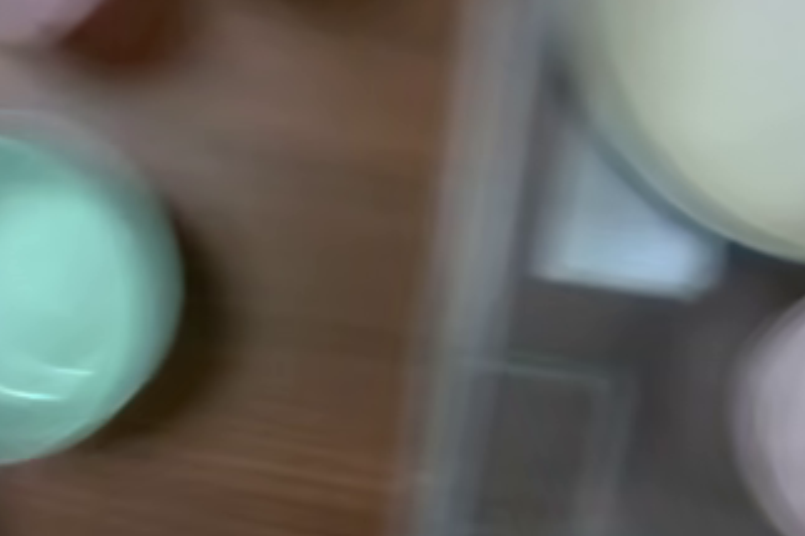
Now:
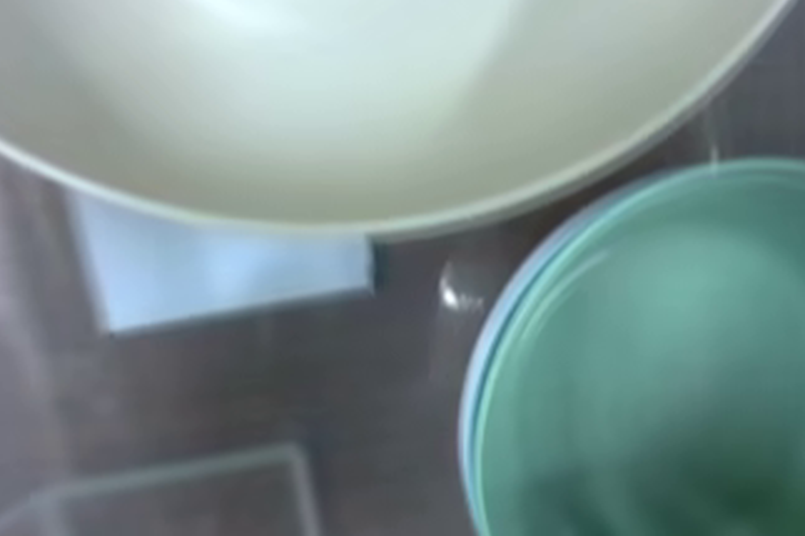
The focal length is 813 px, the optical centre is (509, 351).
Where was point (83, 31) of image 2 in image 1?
[638, 113]
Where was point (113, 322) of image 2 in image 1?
[553, 271]
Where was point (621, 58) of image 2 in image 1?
out of view
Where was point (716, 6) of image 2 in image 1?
out of view
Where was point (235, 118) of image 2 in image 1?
[697, 182]
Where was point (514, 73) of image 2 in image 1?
out of view
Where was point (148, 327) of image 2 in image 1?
[569, 282]
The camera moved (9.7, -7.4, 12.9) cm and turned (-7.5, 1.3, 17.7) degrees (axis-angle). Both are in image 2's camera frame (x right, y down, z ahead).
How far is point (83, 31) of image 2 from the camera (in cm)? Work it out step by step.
Same point in image 1: (638, 113)
Lens distortion: small
With the camera's turn undone = (638, 113) rotated by (7.5, -1.3, -17.7) degrees = (527, -33)
Disparity in x = 527 - 83 = 444 px
Pixels from centre = 527 - 509 = 18 px
Depth = (focal length * move right - pixels from centre * move ahead) / disparity = (813 * 9.7 - 18 * 12.9) / 444 = (7886.1 - 232.2) / 444 = 7653.9 / 444 = 17.2 cm
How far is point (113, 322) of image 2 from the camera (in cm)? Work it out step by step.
Same point in image 1: (553, 271)
Lens distortion: small
With the camera's turn undone = (553, 271) rotated by (7.5, -1.3, -17.7) degrees = (492, 156)
Disparity in x = 492 - 113 = 379 px
Pixels from centre = 492 - 509 = -17 px
Depth = (focal length * move right - pixels from centre * move ahead) / disparity = (813 * 9.7 - (-17) * 12.9) / 379 = (7886.1 - (-219.3)) / 379 = 8105.4 / 379 = 21.4 cm
